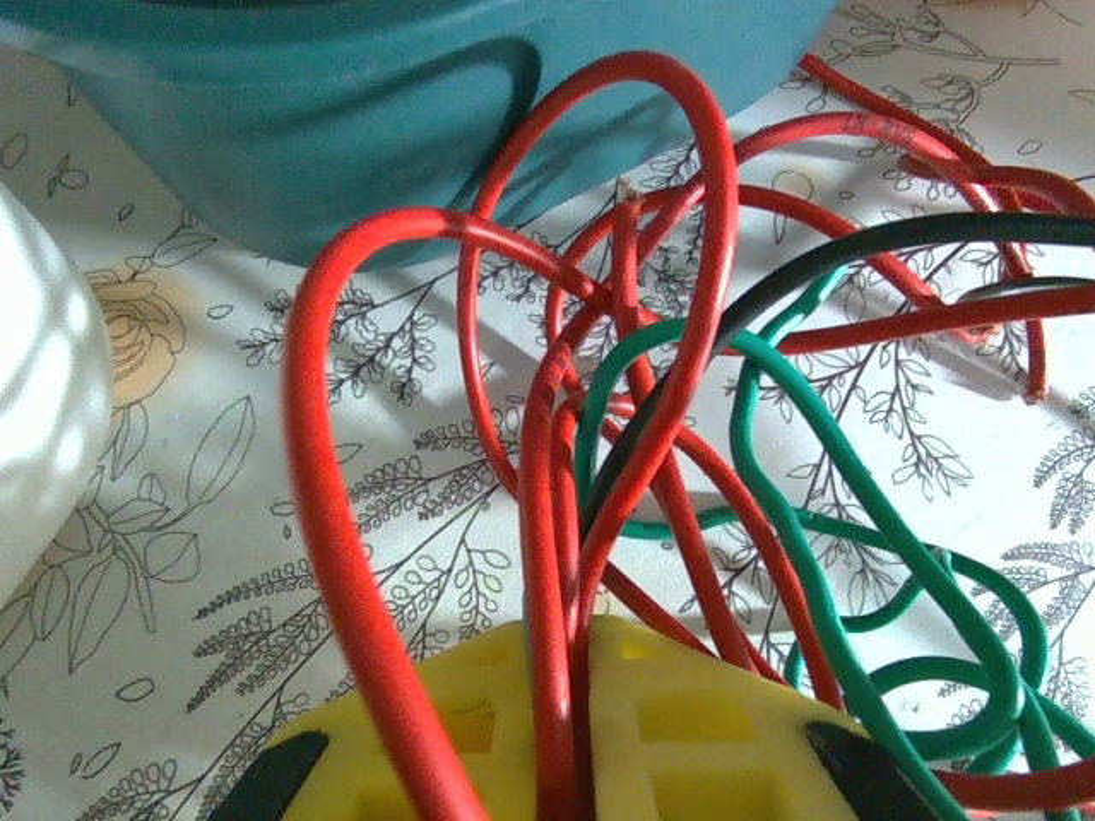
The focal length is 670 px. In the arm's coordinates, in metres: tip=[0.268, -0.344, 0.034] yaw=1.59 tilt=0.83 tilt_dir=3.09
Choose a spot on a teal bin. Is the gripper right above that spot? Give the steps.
Teal bin: pixel (295, 118)
Going straight down, the gripper lands at: (566, 655)
Error right in the image ≈ -0.034 m
Error up in the image ≈ 0.060 m
Image right, in the arm's axes = (cos(yaw), sin(yaw)) = (cos(1.59), sin(1.59)) = (-0.019, 1.000)
Image up, in the arm's axes = (-sin(yaw), cos(yaw)) = (-1.000, -0.019)
Move = error right × image right + error up × image up = -0.034 × (-0.019, 1.000) + 0.060 × (-1.000, -0.019) = (-0.059, -0.035) m
New position = tip + move = (0.268, -0.344) + (-0.059, -0.035) = (0.209, -0.379) m
Distance to move = √((-0.059)² + (-0.035)²) = 0.069 m
Lined up (within 0.02 m)? 0.069 ≥ 0.02, so no
